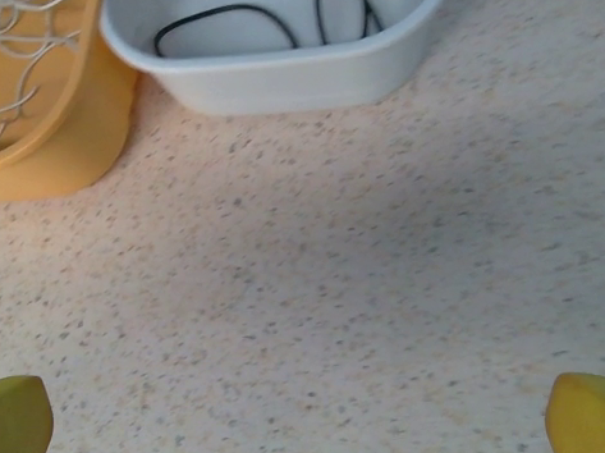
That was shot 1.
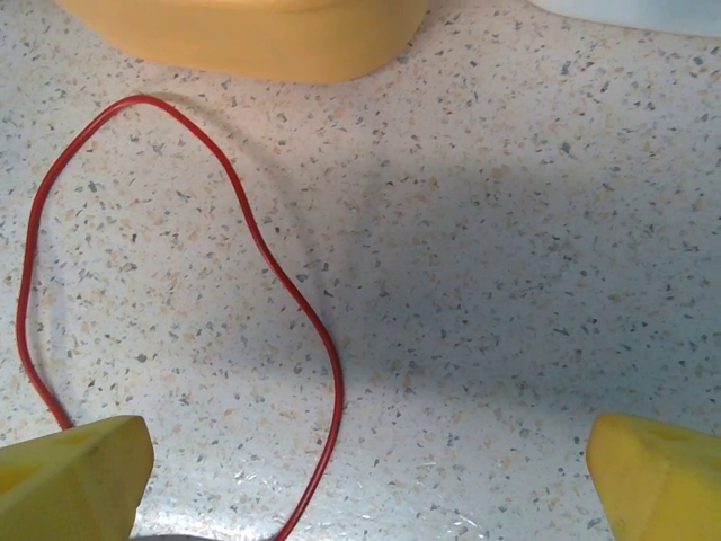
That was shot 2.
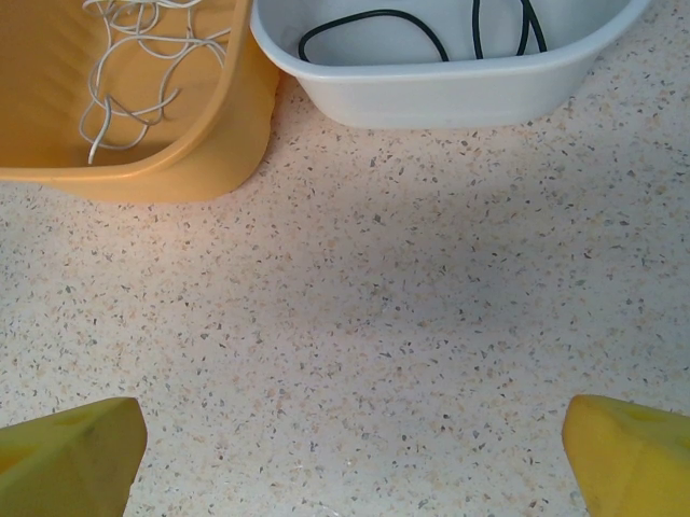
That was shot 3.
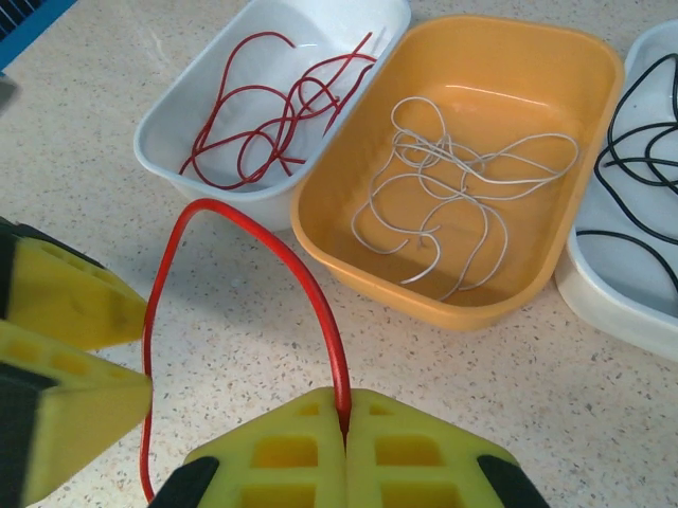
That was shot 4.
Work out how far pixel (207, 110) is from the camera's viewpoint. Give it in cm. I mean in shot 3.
17.1
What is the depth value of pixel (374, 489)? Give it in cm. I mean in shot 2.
15.8
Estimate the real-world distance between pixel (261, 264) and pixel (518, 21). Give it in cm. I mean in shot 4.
27.2
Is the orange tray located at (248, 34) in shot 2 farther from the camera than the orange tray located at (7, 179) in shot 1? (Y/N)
N
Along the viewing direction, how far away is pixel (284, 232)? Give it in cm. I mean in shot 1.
24.8
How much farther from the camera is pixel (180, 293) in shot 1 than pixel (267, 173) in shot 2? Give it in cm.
7.2
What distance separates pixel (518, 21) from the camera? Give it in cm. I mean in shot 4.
31.3
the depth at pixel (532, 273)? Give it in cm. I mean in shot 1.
22.3
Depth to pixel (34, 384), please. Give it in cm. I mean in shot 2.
17.2
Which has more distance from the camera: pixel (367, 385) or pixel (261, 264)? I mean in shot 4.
pixel (261, 264)
